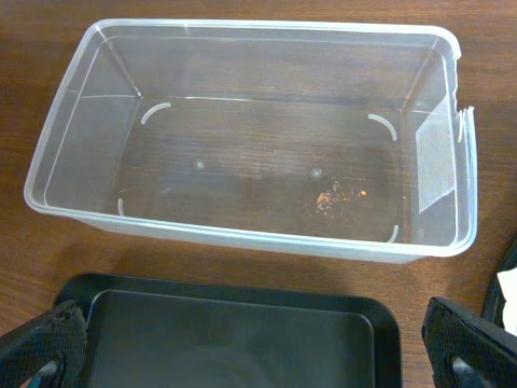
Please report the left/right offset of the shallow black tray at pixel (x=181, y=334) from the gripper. left by 6.6 cm
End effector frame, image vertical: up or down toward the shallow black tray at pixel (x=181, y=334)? down
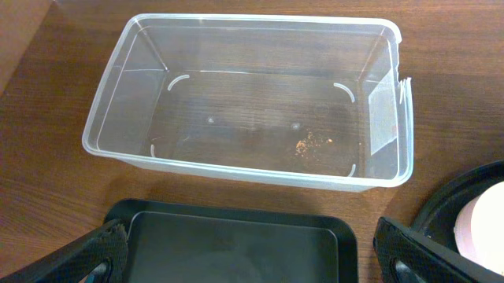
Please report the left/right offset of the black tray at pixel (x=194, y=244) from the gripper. left by 6.8 cm
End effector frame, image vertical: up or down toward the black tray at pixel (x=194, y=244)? down
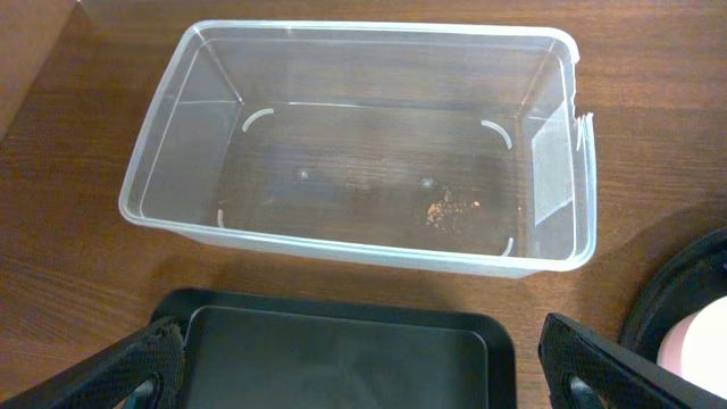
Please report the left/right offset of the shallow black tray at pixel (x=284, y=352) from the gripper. left by 6.6 cm
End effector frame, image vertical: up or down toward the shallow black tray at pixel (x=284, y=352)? down
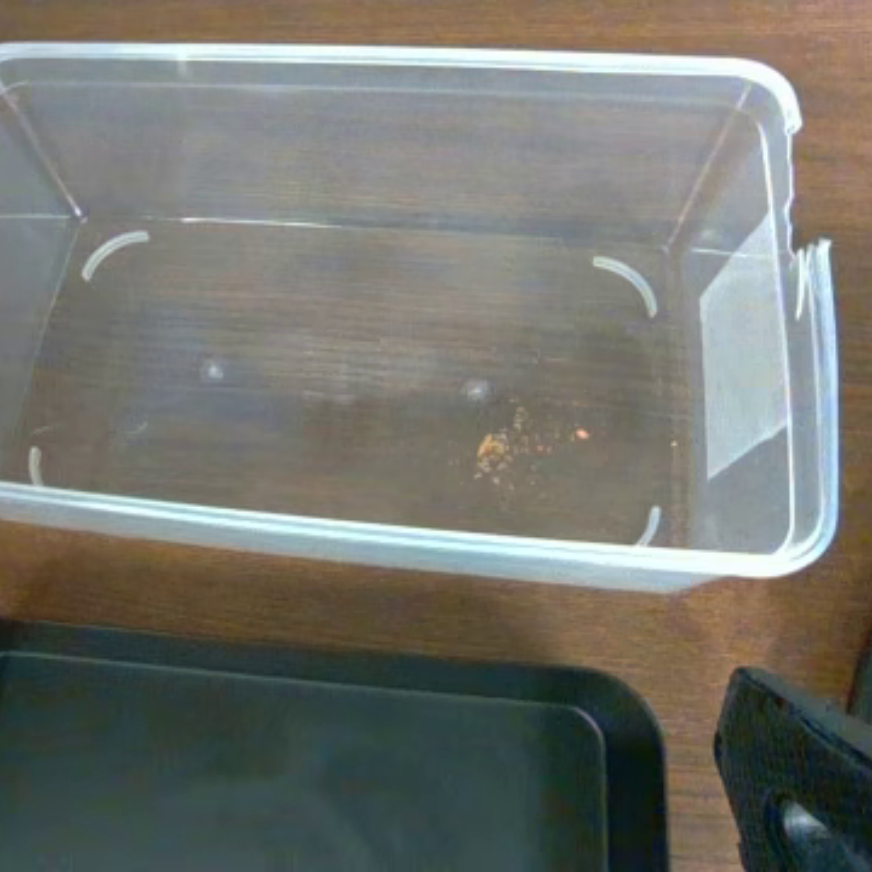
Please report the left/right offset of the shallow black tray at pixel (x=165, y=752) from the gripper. left by 6.9 cm
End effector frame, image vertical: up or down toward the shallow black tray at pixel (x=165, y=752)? down
